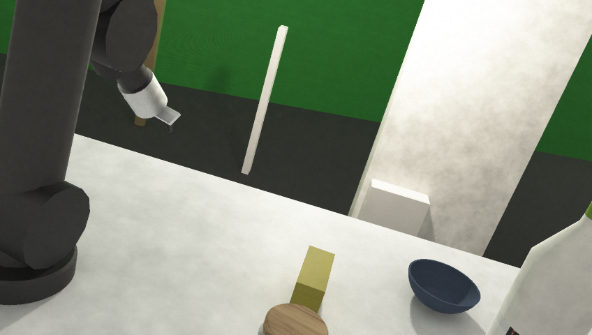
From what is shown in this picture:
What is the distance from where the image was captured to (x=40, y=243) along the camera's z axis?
0.603 metres

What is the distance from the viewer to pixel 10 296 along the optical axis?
0.609 m

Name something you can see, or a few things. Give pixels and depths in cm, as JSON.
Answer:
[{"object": "bowl", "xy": [442, 287], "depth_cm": 89.8}, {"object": "block", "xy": [313, 278], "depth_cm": 72.6}]

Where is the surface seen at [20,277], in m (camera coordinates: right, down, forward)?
(-0.319, 0.127, 0.614)

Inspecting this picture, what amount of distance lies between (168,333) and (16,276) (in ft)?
0.616

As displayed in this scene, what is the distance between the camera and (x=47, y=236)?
609 millimetres

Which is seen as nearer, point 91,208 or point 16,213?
point 16,213

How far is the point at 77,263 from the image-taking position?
715mm

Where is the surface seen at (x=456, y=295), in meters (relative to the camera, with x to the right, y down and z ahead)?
(0.267, 0.213, 0.882)

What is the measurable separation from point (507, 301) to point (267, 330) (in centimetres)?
27.6

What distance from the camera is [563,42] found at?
1.725 metres

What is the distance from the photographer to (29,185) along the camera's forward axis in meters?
0.591

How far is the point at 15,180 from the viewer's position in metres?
0.585

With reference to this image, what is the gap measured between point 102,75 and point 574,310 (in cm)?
64.1

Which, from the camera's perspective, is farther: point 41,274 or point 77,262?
point 77,262

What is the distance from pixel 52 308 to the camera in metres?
0.632

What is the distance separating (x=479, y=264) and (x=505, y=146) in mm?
964

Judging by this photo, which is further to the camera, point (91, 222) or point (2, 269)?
point (91, 222)
